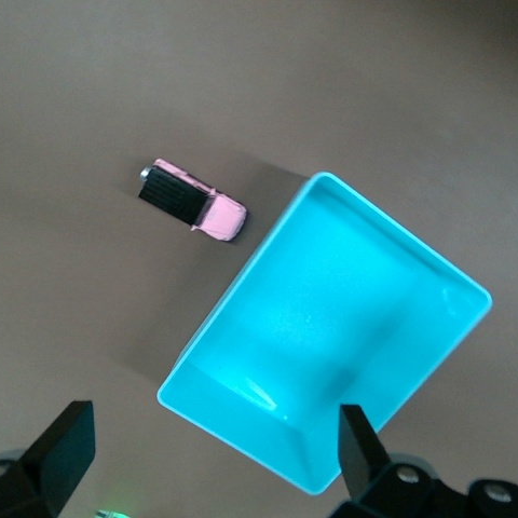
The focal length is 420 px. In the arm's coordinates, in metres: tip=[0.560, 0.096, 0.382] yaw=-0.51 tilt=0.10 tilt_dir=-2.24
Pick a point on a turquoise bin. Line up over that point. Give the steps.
Turquoise bin: at (344, 310)
Going straight down, the gripper lands at: (241, 243)
Offset right in the picture ≈ 0.134 m
Offset up in the picture ≈ -0.089 m
Picture right, in the arm's axes = (cos(yaw), sin(yaw)) = (cos(-0.51), sin(-0.51)) = (0.873, -0.488)
Picture up, in the arm's axes = (-sin(yaw), cos(yaw)) = (0.488, 0.873)
Move = offset right × picture right + offset up × picture up = 0.134 × (0.873, -0.488) + (-0.089) × (0.488, 0.873) = (0.074, -0.143) m
Target = tip + move = (0.560, 0.096) + (0.074, -0.143) = (0.634, -0.047) m
Length of the move = √(0.074² + (-0.143)²) = 0.161 m
Lined up before the move (within 0.02 m)? 0.161 ≥ 0.02, so no
